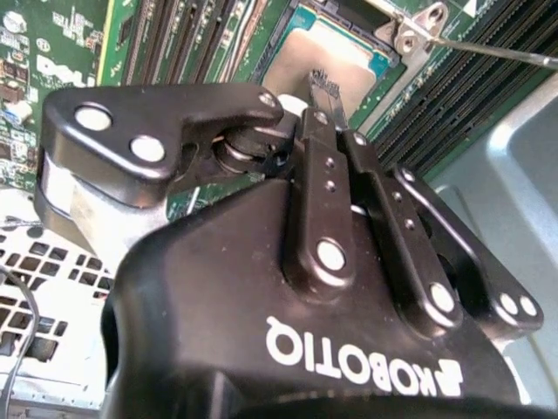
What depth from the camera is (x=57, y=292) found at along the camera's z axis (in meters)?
0.241

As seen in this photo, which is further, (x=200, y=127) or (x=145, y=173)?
(x=200, y=127)

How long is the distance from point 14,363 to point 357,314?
236 mm

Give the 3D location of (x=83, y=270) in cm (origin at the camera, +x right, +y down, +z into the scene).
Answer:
(-14.7, 4.6, 25.9)

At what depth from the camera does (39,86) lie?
0.525 ft

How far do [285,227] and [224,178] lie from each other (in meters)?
0.041

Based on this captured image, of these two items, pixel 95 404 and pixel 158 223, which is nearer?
pixel 158 223

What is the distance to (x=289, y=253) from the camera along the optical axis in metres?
0.062

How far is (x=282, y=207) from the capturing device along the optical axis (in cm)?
7.6

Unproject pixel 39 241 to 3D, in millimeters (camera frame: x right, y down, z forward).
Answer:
(-178, 24, 256)

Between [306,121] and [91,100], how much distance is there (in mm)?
58

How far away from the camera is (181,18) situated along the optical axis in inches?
5.32

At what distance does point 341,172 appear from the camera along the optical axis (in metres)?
0.088

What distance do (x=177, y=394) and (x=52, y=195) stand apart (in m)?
0.055

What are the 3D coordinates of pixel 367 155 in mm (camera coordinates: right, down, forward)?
(28, -16, 108)

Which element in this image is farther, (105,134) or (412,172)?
(412,172)

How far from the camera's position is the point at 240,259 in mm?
60

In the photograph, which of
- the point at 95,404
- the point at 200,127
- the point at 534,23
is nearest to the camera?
the point at 200,127

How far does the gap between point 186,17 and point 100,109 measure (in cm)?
8.6

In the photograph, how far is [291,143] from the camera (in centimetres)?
10.5

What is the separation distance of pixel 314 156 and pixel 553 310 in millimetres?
109

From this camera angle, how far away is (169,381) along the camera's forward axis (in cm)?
4.4

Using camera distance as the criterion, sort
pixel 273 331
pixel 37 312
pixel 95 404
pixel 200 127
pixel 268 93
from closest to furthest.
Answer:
pixel 273 331, pixel 200 127, pixel 268 93, pixel 37 312, pixel 95 404
